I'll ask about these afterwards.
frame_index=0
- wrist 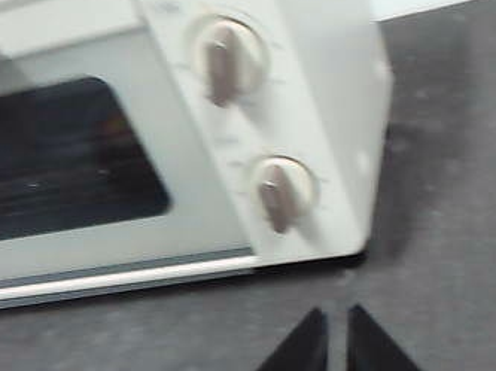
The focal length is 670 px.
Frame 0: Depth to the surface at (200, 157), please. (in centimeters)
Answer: 35.4
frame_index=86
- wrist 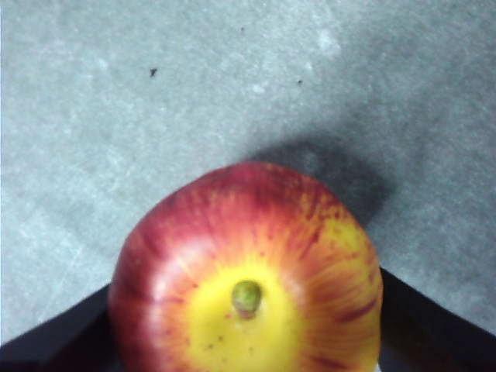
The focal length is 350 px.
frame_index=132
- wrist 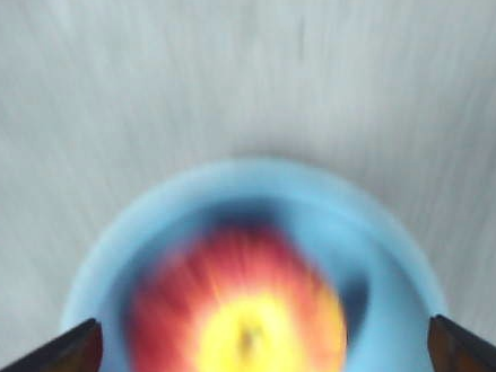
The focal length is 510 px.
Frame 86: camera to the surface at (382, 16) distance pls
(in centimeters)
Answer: 12.4
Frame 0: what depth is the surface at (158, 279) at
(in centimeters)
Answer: 42.0
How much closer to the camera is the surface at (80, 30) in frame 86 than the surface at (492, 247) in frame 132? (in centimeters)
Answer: 8.2
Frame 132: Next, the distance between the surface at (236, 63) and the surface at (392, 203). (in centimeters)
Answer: 9.6
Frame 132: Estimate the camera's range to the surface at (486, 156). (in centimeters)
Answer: 22.8
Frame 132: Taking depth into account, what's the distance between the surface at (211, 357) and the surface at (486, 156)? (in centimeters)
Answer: 15.4
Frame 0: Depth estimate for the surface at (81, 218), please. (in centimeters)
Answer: 40.2
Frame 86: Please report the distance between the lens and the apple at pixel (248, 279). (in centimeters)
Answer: 7.5
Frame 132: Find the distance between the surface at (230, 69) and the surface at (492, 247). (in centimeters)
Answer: 14.2
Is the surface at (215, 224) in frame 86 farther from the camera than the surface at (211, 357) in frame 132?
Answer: no
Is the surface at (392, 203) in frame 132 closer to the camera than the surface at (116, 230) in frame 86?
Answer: no
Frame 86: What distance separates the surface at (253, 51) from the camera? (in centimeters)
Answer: 13.1
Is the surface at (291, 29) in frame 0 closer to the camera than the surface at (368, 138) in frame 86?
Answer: no
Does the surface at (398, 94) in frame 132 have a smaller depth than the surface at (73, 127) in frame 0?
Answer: yes
